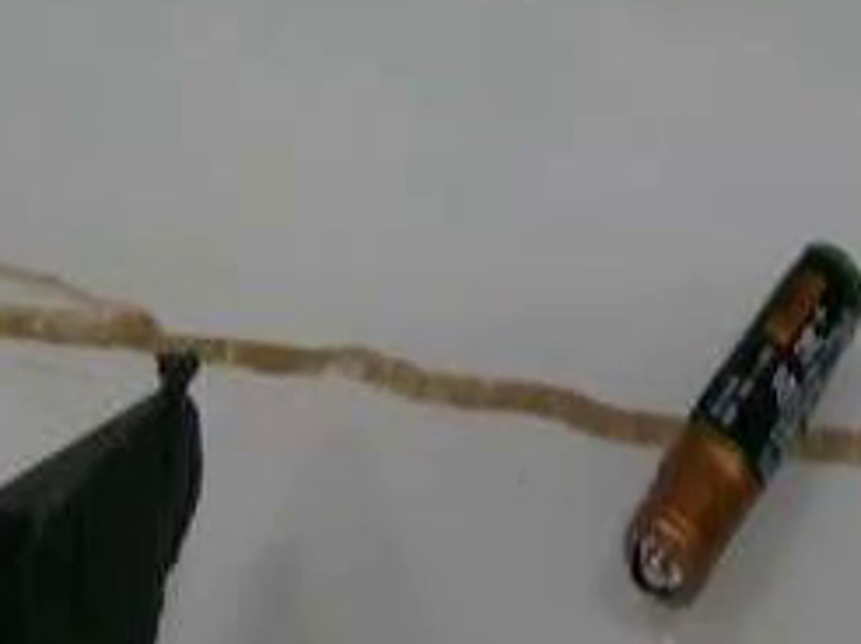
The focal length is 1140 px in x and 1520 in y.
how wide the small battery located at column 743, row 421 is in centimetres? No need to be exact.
1 cm
